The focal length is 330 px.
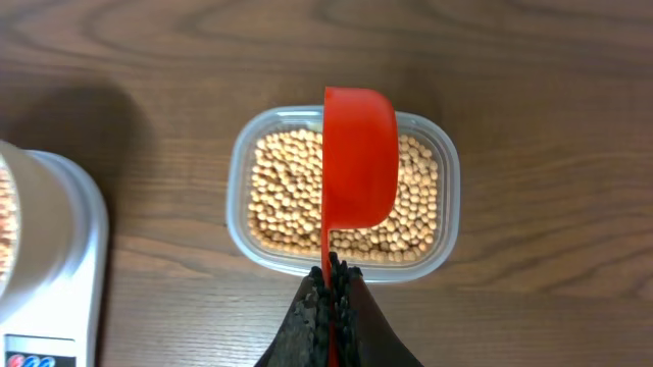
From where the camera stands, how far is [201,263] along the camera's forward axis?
0.988ft

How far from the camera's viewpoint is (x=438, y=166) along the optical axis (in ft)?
0.778

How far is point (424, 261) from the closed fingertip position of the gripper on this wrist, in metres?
0.146

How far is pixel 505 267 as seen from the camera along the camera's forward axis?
283mm

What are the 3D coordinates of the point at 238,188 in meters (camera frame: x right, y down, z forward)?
(-0.061, 0.005, 0.237)

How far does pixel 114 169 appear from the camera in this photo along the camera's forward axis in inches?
12.50

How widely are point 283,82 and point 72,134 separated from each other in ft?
0.707

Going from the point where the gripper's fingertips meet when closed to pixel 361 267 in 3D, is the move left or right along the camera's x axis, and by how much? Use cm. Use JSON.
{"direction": "right", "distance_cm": 2.7}

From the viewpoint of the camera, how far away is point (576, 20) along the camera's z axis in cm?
30.5

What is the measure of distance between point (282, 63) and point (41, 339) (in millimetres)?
324

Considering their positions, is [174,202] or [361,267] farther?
[174,202]

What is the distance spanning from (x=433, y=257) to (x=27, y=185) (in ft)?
0.922

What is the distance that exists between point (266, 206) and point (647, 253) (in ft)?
1.044

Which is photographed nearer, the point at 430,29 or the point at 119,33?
the point at 430,29

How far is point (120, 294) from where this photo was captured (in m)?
0.303

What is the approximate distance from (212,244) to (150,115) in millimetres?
140

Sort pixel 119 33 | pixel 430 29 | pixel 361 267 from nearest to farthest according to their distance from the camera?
pixel 361 267 < pixel 430 29 < pixel 119 33

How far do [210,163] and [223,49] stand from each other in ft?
0.375

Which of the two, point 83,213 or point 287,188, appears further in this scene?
point 83,213

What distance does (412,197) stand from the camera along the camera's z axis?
0.244m

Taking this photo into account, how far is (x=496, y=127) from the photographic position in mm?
297

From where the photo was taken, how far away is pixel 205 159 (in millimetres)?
313

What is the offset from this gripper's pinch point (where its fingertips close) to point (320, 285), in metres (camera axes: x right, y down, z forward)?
(0.000, -0.007, -0.006)

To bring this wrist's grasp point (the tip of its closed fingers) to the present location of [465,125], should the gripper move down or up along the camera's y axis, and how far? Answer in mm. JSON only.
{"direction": "up", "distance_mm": 85}

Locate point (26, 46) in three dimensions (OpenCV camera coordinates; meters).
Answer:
(-0.309, -0.140, 0.341)

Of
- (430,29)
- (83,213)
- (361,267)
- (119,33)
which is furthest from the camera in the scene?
(119,33)

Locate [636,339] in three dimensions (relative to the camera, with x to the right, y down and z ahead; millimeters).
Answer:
(255, 129, 269)
